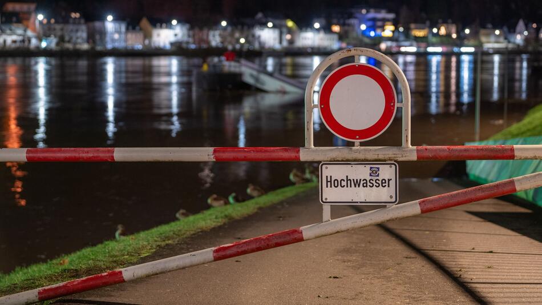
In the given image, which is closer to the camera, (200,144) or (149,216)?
(149,216)

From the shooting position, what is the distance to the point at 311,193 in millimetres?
10875

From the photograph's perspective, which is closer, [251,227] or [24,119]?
[251,227]

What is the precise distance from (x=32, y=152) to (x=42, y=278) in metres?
1.58

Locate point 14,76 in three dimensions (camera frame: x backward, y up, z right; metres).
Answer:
(-62.09, 6.01, -20.25)

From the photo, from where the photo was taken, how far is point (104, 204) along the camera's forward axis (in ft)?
41.1

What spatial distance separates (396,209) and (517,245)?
261 centimetres

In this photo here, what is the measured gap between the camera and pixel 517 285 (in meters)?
5.65

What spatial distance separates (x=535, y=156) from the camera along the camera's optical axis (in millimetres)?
4793

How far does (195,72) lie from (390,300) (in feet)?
132

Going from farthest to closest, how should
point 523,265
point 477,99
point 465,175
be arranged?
point 477,99, point 465,175, point 523,265

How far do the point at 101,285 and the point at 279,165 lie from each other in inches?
447

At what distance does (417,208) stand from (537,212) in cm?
445

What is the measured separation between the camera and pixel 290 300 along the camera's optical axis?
17.8 ft

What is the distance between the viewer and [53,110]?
30.7 meters

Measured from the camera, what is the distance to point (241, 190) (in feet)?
45.5

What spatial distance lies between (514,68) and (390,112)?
3043 inches

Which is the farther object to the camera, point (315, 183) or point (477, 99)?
point (477, 99)

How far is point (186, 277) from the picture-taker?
606 cm

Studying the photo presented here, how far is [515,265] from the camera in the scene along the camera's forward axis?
20.5 ft

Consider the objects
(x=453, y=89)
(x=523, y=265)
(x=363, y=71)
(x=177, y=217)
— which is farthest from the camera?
(x=453, y=89)

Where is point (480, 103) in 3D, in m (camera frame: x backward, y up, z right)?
(-32.91, 2.06, 8.77)

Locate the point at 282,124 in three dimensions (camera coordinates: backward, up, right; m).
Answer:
(-24.98, 0.90, 0.37)
